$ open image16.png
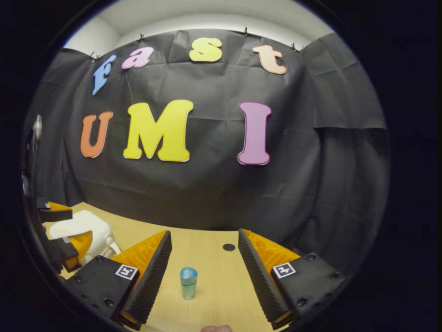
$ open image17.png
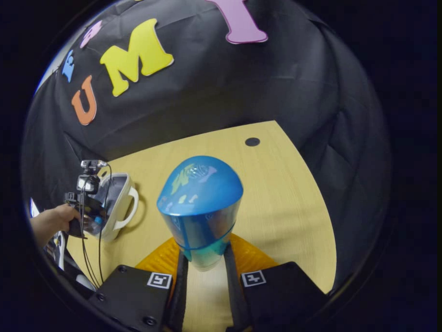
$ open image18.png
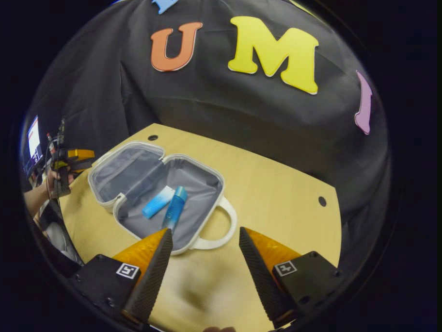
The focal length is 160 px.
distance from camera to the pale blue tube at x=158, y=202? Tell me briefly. 39.5cm from the camera.
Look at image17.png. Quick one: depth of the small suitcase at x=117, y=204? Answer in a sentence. The camera is 37.1cm from the small suitcase at x=117, y=204.
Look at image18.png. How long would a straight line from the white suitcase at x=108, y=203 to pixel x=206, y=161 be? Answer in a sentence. My estimate is 39.6cm.
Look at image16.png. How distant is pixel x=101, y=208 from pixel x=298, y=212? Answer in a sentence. It's about 116.0cm.
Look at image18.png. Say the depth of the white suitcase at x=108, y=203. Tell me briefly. About 30.0cm.
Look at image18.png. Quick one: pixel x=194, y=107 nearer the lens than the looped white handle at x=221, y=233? nope
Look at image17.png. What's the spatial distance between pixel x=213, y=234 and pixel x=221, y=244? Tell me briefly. Straight line: 2.2cm.
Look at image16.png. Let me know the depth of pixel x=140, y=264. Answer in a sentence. The depth is 6.9cm.
